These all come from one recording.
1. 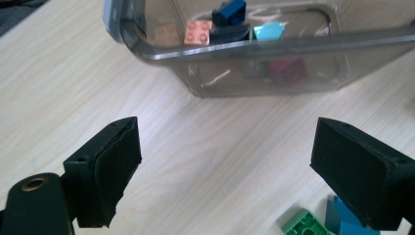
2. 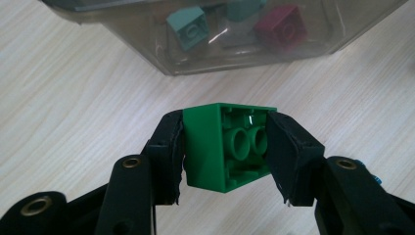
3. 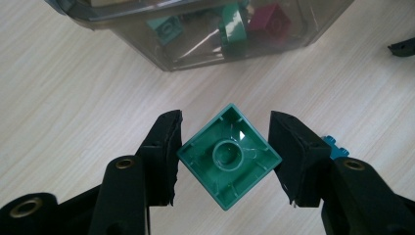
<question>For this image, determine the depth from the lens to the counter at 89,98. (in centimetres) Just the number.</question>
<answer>26.4</answer>
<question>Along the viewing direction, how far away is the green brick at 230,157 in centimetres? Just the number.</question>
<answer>9.5</answer>
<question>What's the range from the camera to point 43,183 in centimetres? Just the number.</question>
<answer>24.9</answer>
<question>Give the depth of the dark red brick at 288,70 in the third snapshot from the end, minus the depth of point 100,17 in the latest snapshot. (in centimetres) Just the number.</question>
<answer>5.4</answer>
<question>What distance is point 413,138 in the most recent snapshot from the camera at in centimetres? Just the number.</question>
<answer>20.8</answer>
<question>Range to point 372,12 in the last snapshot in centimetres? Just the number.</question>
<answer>23.9</answer>
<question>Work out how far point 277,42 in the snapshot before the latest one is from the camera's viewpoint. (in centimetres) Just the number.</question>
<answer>16.8</answer>
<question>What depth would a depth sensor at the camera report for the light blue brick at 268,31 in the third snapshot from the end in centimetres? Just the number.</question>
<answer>23.6</answer>
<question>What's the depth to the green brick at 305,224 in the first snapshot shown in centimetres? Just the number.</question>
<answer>19.7</answer>
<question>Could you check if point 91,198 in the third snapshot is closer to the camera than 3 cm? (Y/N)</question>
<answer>N</answer>
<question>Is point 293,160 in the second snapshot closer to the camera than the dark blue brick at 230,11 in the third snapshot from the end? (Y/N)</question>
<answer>Y</answer>
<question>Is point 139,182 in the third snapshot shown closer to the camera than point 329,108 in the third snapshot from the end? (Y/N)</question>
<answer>Y</answer>
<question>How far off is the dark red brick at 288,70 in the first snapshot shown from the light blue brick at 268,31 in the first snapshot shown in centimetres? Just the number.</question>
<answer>7.8</answer>
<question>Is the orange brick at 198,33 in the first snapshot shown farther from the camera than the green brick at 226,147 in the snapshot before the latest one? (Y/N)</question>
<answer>Y</answer>
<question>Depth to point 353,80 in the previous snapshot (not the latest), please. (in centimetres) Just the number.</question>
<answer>20.2</answer>
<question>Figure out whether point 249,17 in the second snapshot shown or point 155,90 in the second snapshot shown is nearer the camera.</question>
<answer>point 249,17 in the second snapshot shown</answer>
